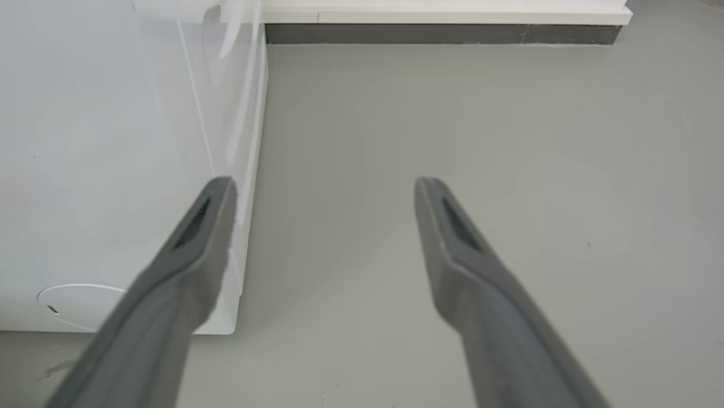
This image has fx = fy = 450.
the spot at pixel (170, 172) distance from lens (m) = 0.264
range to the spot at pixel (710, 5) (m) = 1.070
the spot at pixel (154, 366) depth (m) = 0.067
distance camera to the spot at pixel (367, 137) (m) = 0.712
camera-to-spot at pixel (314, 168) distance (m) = 0.665
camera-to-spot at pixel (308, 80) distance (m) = 0.792
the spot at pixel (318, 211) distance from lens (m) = 0.614
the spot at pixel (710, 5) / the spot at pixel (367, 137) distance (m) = 0.957
